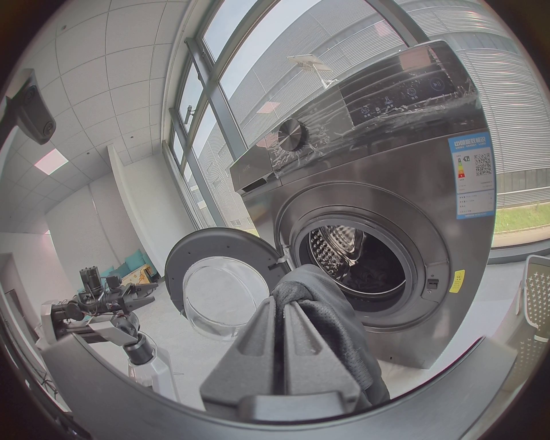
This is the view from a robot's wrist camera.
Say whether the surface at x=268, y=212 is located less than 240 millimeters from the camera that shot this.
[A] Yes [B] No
B
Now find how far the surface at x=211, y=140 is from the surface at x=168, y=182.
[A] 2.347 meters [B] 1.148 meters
A
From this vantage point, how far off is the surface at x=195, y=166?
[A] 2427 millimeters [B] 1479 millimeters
A
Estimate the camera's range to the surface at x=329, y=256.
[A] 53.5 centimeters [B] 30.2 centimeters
A
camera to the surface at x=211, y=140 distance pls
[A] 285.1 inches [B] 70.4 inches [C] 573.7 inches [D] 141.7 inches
B
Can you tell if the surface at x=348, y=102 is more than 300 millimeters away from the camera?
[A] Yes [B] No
B
